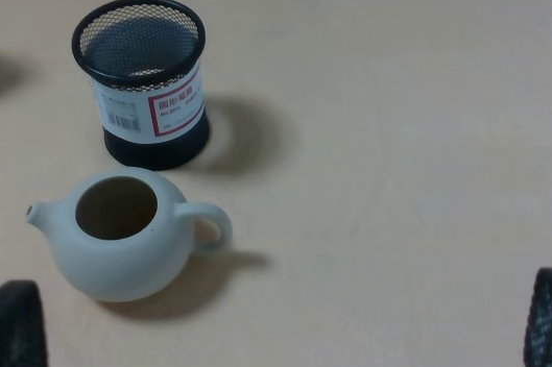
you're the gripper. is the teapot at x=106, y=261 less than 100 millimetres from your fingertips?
No
